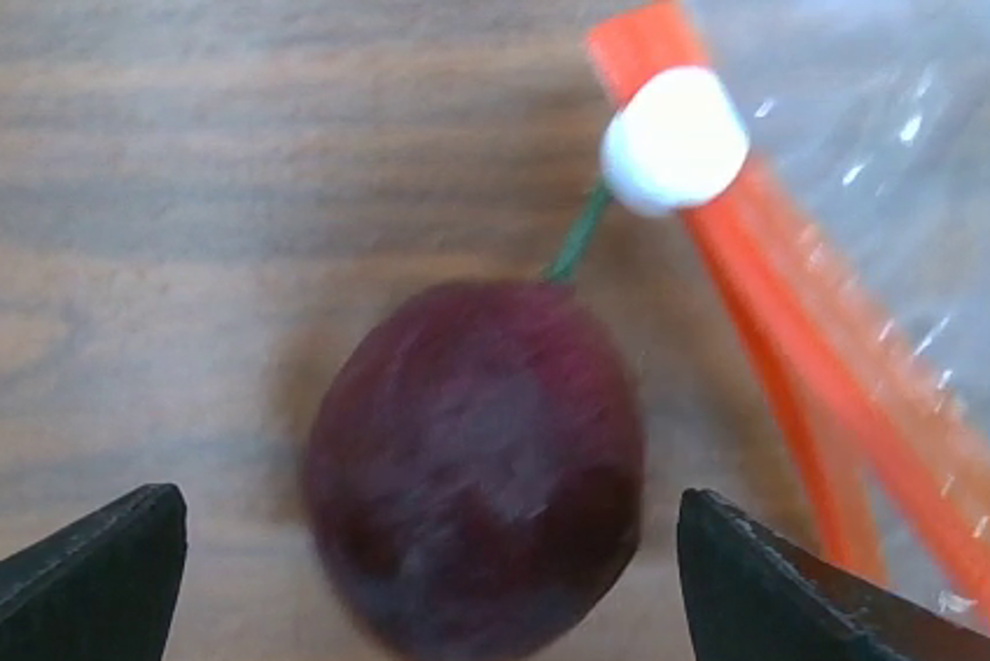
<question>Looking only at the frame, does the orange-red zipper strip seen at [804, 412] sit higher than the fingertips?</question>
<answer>Yes.</answer>
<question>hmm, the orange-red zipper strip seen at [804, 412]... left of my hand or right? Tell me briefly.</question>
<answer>The orange-red zipper strip seen at [804, 412]? right.</answer>
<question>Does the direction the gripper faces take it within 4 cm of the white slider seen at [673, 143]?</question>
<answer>no</answer>
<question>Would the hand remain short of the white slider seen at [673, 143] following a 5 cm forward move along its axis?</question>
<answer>no</answer>
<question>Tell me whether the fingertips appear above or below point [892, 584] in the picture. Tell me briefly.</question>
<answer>The fingertips appear above point [892, 584] in the picture.</answer>
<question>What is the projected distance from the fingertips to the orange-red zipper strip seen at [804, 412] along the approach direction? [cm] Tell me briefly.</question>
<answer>2.3 cm more.</answer>
